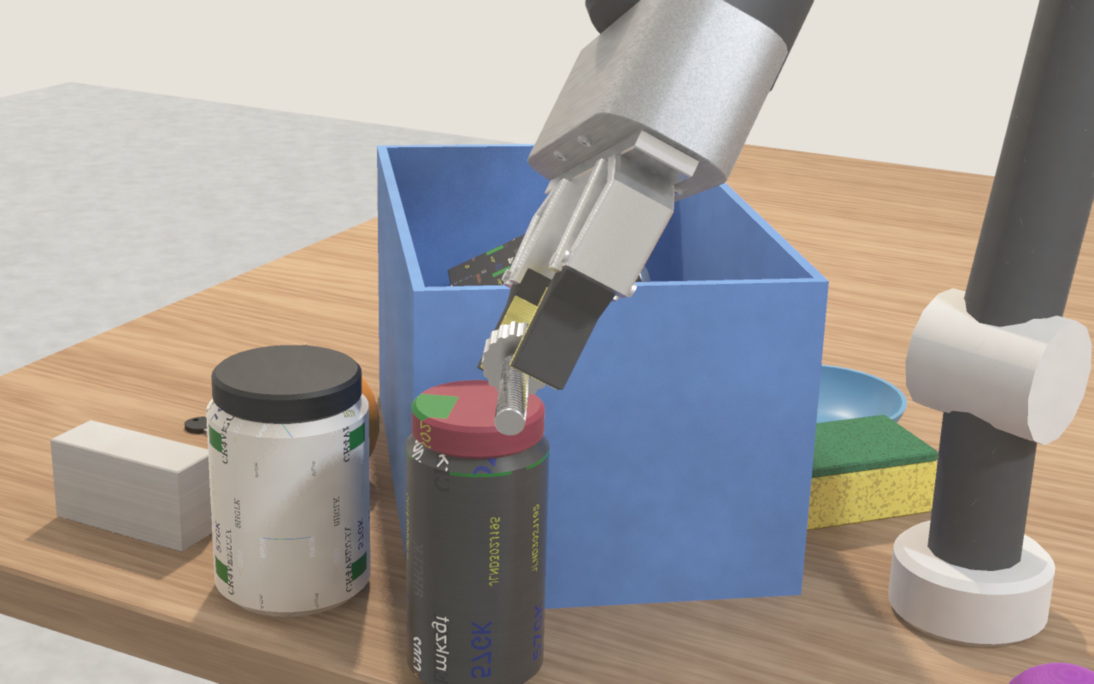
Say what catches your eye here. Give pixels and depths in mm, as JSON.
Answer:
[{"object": "sponge", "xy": [868, 473], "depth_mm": 903}, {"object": "block", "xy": [132, 484], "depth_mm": 861}]

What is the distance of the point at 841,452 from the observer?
911 millimetres

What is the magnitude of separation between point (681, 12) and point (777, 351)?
1.082 ft

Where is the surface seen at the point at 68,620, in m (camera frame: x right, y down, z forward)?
(-0.246, 0.143, 0.828)

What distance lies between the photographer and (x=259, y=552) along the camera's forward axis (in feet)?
2.562

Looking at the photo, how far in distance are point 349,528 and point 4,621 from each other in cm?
199.8

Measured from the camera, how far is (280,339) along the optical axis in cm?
117.7

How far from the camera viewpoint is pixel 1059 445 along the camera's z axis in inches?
40.46

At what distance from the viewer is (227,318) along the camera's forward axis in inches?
47.96

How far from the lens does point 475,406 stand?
27.89 inches

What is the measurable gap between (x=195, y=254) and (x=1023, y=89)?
397.0 centimetres

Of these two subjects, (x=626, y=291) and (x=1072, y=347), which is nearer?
(x=626, y=291)

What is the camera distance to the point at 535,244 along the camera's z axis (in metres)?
0.557

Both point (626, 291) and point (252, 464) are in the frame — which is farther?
point (252, 464)

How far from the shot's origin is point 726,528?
0.813m

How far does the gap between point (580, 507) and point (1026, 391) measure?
0.219 metres

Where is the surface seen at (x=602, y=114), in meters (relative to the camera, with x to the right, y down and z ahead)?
(0.016, -0.068, 0.482)

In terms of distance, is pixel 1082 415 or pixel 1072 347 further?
pixel 1082 415
